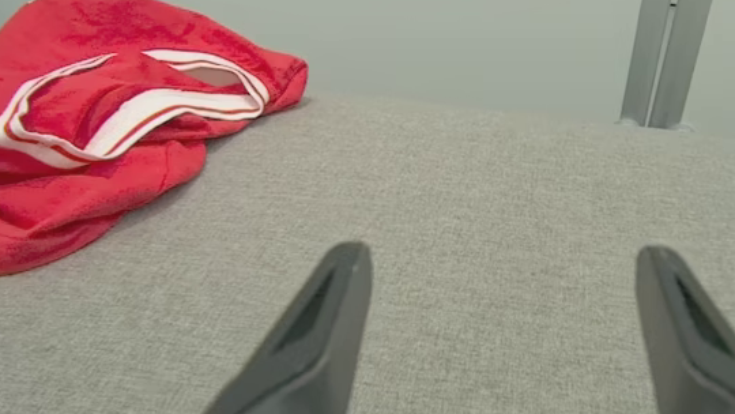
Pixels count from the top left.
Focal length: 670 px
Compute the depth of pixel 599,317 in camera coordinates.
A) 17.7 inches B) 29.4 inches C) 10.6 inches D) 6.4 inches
C) 10.6 inches
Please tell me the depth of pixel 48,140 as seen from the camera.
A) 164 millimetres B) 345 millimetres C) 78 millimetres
B) 345 millimetres
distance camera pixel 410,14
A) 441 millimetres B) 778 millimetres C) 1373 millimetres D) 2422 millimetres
B) 778 millimetres
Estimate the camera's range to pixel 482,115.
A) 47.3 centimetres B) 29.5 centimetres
A) 47.3 centimetres
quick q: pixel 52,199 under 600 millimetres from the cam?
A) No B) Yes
B) Yes
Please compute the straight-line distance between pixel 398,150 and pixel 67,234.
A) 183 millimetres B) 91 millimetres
A) 183 millimetres
